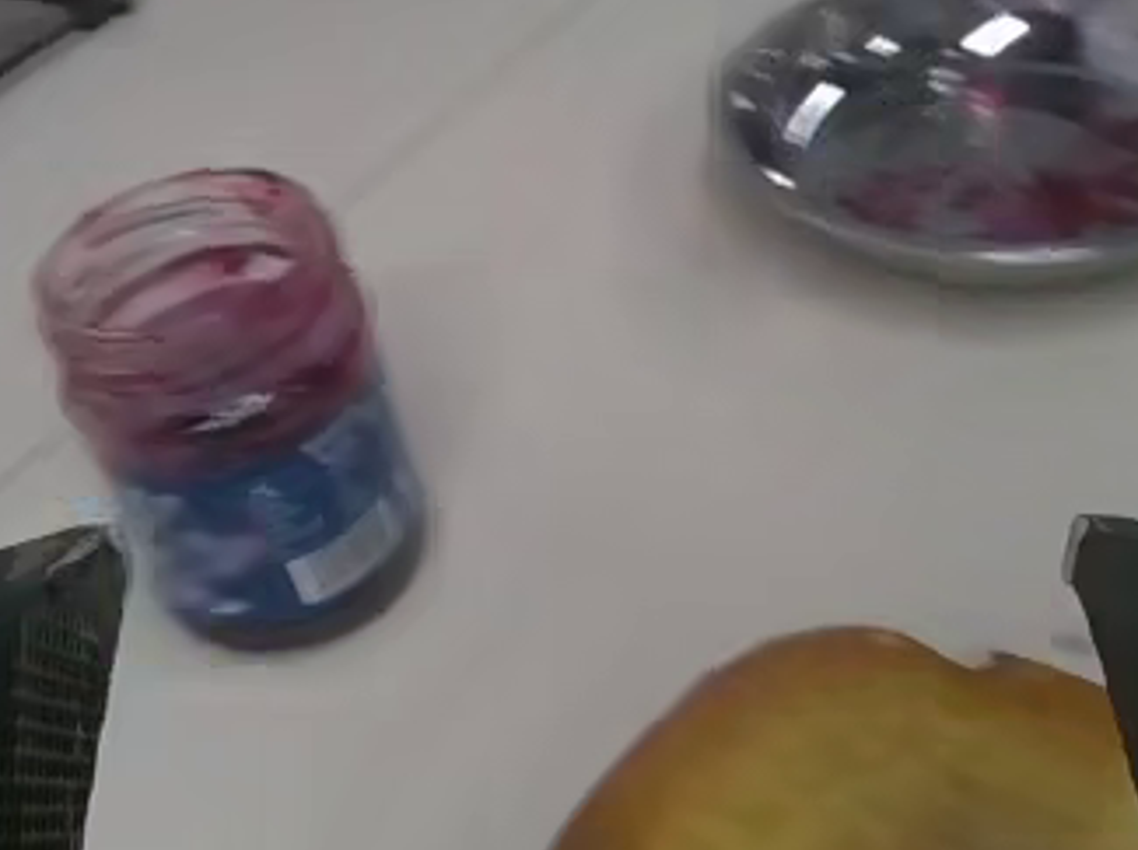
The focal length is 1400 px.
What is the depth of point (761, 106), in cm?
36.2
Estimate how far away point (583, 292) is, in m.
0.347
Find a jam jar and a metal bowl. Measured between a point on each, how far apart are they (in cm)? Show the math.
Jam jar: at (204, 327), depth ≈ 22.7 cm
Metal bowl: at (992, 117), depth ≈ 35.9 cm
Offset across the image ≈ 18.8 cm
Depth offset = 35.9 − 22.7 = 13.2 cm
Straight-line distance = √(offset across the image² + depth offset²) = √(18.8² + 13.2²) = 23.0 cm
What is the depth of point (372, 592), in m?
0.272
